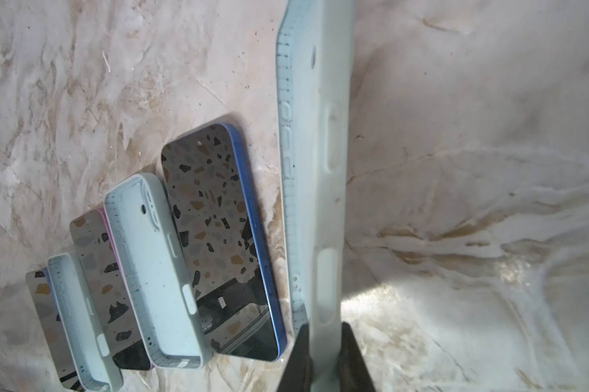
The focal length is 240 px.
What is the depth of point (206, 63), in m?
0.157
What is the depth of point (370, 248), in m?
0.129
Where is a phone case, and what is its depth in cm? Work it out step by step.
Pixel: (88, 229)
Endpoints: (84, 214), (132, 369)
Size in the image = √((132 - 84)² + (369 - 214)²) = 162 px
Actual size ≈ 14.8 cm
Depth = focal length × actual size / size in the image = 240 × 14.8 / 162 = 21.9 cm
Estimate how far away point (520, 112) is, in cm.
9.6
